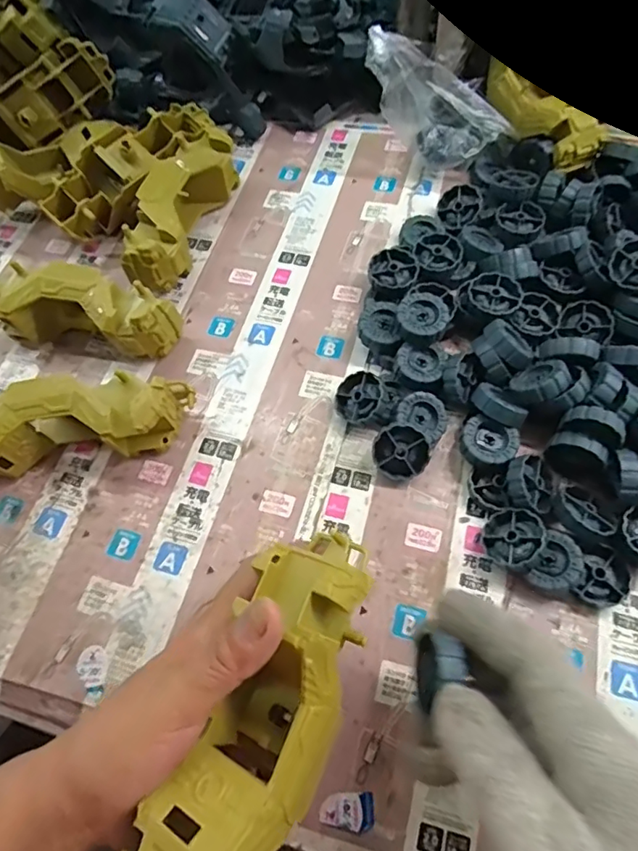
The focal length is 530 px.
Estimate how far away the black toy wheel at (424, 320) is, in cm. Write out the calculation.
Edges: (396, 317), (452, 317)
Actual span ≈ 4.2 cm
Span in pixels = 452 - 396 = 56 px
Distance = focal length * actual span / span in pixels = 530 * 4.2 / 56 = 39.8 cm
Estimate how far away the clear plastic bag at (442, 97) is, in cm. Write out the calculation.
Edges: (369, 29), (489, 145)
Actual span ≈ 14.7 cm
Span in pixels = sqrt((489 - 369)^2 + (145 - 29)^2) = 167 px
Distance = focal length * actual span / span in pixels = 530 * 14.7 / 167 = 46.7 cm
